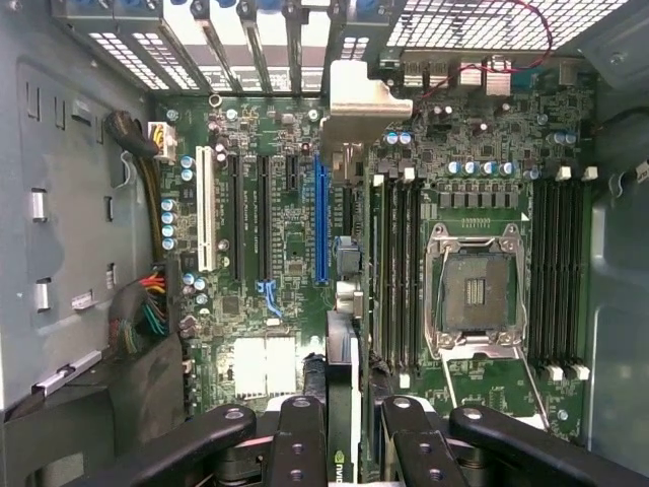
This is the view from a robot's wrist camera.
Need depth of point <194, 269> from the camera. (Unit: centimetres)

Approximately 28.6 centimetres.

Work out how far point <474, 397> is from the camera's viewpoint. (Unit: centimetres)

Approximately 30.7 centimetres.

How far from the camera would you say point <463, 128> is, in centimetres?

Approximately 29.3 centimetres.

What is the depth separation between point <455, 48> and point <228, 347>, the farther of the two, in centimetres?

Approximately 4.0 centimetres.

What's the depth of point <125, 28> in this frame, in centimetres?

Approximately 18.3 centimetres.

depth from camera for point <365, 39>
(Unit: centimetres)

Approximately 19.4 centimetres.

What's the 3D distance point <474, 397> to point <194, 269>, in centimetres?

Approximately 23.3 centimetres.

What's the length of the vector from point <125, 28> to point <228, 347>, in centimetres?

Approximately 20.8 centimetres.

